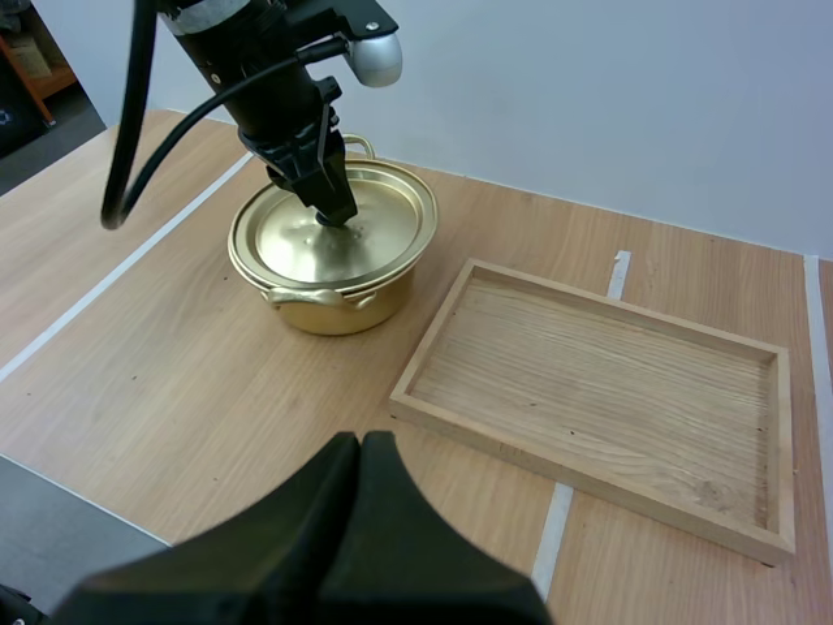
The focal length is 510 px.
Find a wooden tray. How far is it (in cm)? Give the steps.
Position in the image: (655, 413)
Edges: (433, 321), (790, 462)
Size in the image = √((790 - 433)² + (462 - 321)²) = 384 px
Physical size ≈ 25.9 cm
Distance from the camera = focal length · physical size / size in the image = 510 · 25.9 / 384 = 34.4 cm
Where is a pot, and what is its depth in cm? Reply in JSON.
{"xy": [333, 280], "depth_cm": 37.3}
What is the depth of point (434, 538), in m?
0.069
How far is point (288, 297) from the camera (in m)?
0.340
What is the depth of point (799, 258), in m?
0.476
